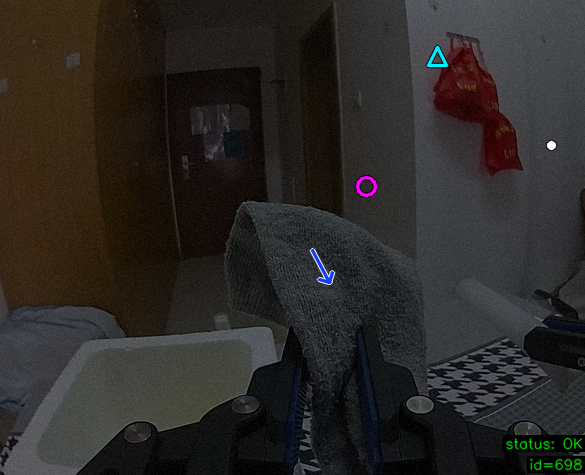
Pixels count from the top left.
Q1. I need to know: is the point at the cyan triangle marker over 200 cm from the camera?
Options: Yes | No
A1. No

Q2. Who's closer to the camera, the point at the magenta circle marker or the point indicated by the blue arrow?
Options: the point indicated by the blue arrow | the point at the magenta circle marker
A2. the point indicated by the blue arrow

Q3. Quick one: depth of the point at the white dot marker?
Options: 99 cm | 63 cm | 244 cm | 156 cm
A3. 156 cm

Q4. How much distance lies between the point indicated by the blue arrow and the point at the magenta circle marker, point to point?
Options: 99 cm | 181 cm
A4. 181 cm

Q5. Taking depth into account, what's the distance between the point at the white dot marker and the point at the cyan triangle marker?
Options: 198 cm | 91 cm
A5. 91 cm

